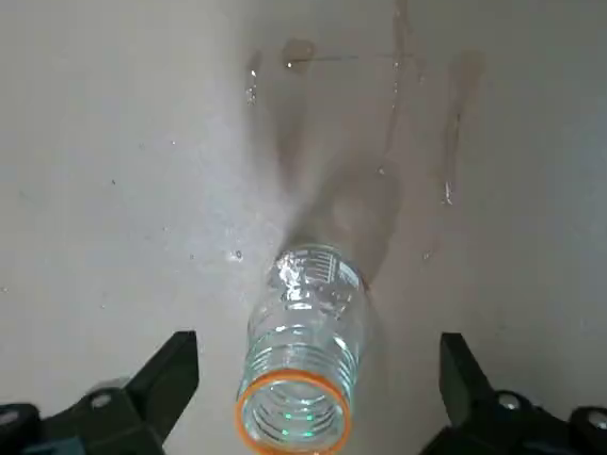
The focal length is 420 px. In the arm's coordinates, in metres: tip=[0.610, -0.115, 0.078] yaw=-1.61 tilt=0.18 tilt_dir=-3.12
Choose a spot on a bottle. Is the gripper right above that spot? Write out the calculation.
Bottle: at (304, 370)
Where the gripper would land: (328, 255)
Error right in the picture ≈ -0.006 m
Error up in the picture ≈ -0.007 m
Picture right, in the arm's axes = (cos(yaw), sin(yaw)) = (cos(-1.61), sin(-1.61)) = (-0.039, -0.999)
Picture up, in the arm's axes = (-sin(yaw), cos(yaw)) = (0.999, -0.039)
Move = error right · picture right + error up · picture up = -0.006 · (-0.039, -0.999) + (-0.007) · (0.999, -0.039) = (-0.007, 0.006) m
New position = tip + move = (0.610, -0.115) + (-0.007, 0.006) = (0.603, -0.109) m
Distance to move = √((-0.007)² + 0.006²) = 0.009 m
Lined up (within 0.02 m)? 0.009 < 0.02, so yes
